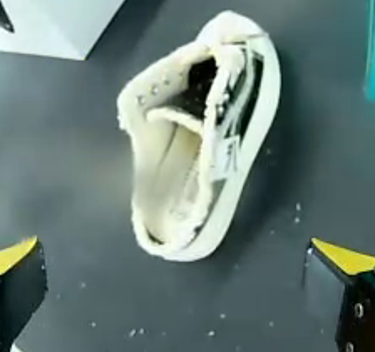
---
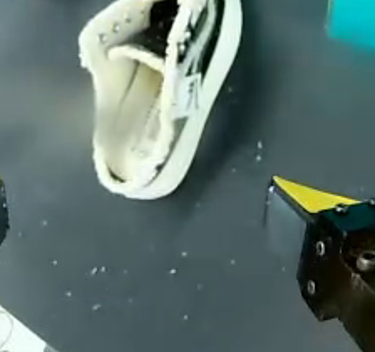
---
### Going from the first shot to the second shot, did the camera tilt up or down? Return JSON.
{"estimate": "down"}

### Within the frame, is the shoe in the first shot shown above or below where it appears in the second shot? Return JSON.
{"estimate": "below"}

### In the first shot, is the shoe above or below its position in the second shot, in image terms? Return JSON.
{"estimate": "below"}

